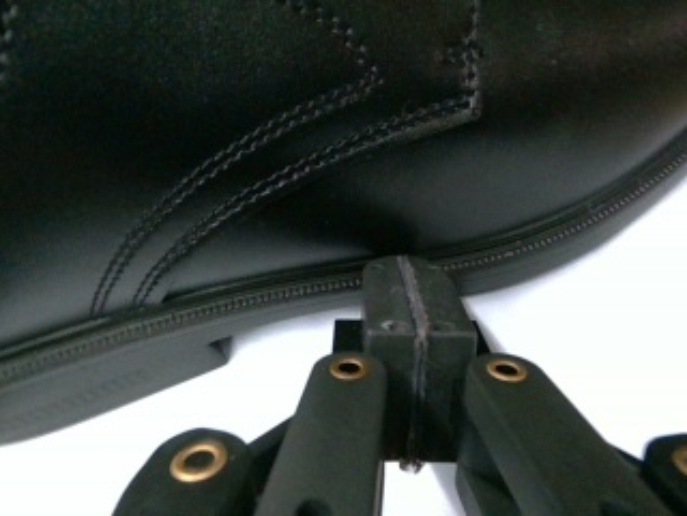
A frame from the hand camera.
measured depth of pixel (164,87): 69 mm
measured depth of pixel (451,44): 79 mm
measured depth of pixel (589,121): 97 mm
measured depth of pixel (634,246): 122 mm
